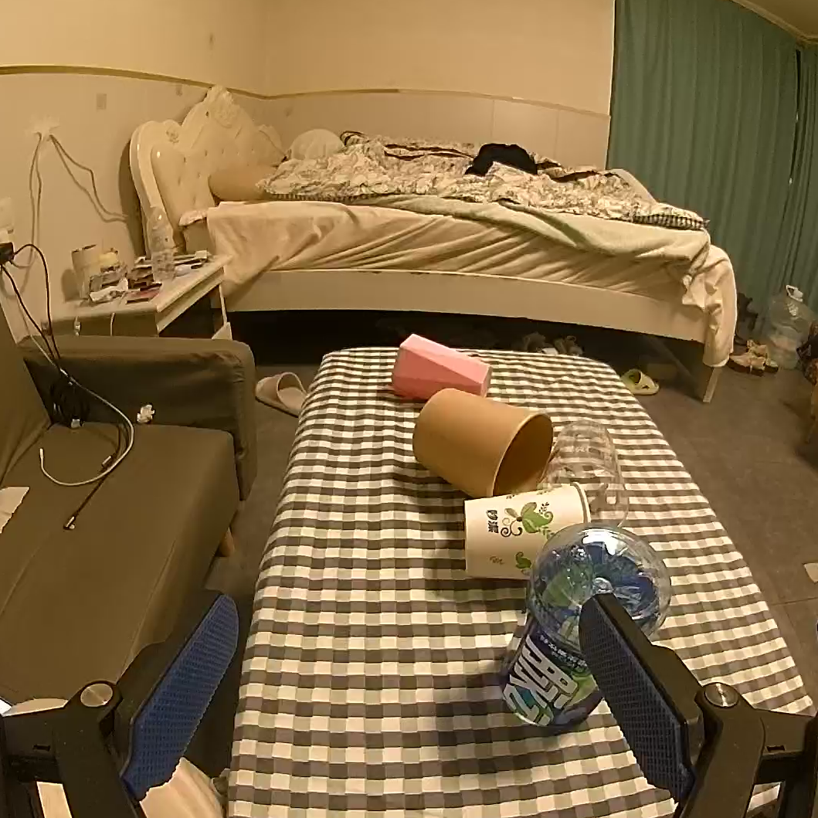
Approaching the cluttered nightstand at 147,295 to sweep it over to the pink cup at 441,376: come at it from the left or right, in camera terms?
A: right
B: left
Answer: B
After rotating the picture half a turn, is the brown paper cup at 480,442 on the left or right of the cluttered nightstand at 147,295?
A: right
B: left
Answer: B
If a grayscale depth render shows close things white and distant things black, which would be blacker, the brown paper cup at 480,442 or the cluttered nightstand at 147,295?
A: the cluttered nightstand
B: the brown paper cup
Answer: A
